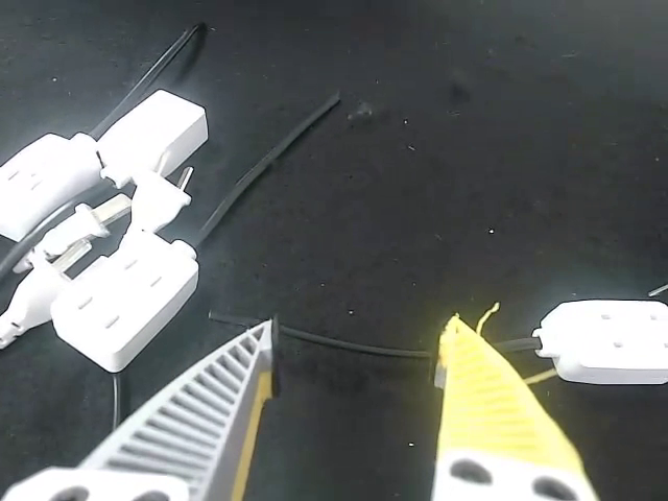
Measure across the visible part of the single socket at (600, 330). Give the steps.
Actual size ~ 3.4 cm
Edge pixels: (600, 300), (600, 384)
Apparent size = 384 - 300 = 84 px
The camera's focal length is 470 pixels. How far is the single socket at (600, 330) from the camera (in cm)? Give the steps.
Depth = focal length * actual size / apparent size = 470 * 3.4 / 84 = 19.0 cm
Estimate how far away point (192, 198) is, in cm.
22.7
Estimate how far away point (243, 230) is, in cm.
22.1
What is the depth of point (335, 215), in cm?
23.0
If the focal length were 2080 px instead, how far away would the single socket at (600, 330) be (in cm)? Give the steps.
Depth = focal length * actual size / apparent size = 2080 * 3.4 / 84 = 84.2 cm
